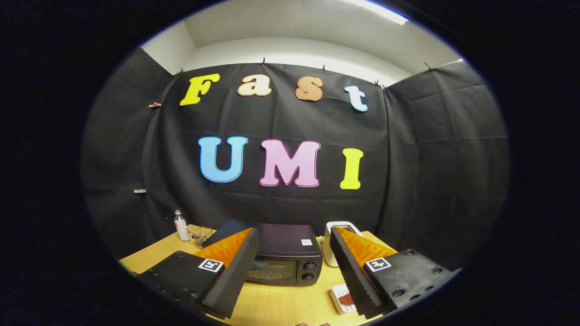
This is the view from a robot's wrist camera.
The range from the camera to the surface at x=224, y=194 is 31.9 in.
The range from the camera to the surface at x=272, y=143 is 34.6 in.
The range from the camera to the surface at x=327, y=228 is 22.3 in.
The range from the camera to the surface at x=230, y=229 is 16.9 in.
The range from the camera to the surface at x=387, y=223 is 36.0 in.
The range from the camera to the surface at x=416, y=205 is 29.2 in.
